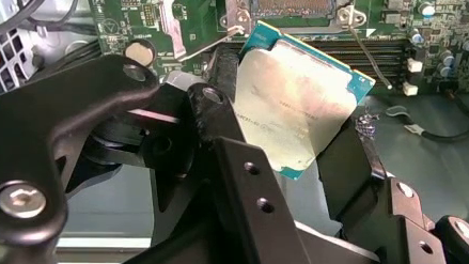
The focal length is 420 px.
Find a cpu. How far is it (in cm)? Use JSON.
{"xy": [297, 98], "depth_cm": 14.1}
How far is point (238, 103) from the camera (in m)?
0.144
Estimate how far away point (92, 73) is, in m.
0.096
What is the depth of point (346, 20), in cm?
29.5
